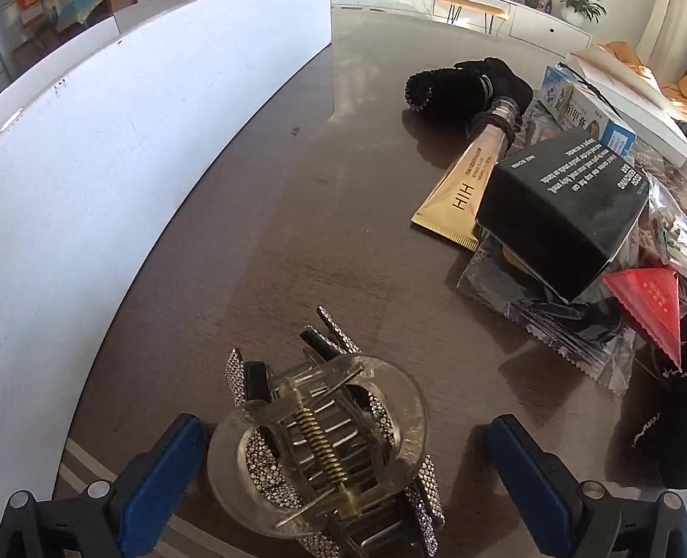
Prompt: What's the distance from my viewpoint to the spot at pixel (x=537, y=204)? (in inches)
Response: 4.2 inches

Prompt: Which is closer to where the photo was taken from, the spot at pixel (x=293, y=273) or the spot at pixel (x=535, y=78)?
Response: the spot at pixel (x=293, y=273)

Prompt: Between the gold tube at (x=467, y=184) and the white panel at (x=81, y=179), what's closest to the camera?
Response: the white panel

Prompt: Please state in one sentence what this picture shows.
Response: The picture shows a brown tabletop with hair clips between two gripper fingers in the foreground and an assortment of small packaged items on the right.

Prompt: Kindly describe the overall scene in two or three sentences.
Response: A glossy brown table is viewed from above a gripper whose two blue-padded fingers flank a translucent claw clip and several glittery hair clips. A white panel curves along the left side, while a black box, a gold tube, a red packet and clear plastic packaging are gathered on the right. In the background, white furniture and a green plant are visible.

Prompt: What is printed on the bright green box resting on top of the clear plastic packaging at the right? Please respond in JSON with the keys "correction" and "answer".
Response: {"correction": "The box resting on the clear plastic packaging is black, not bright green.", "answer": "It has several lines of small, light-coloured text."}

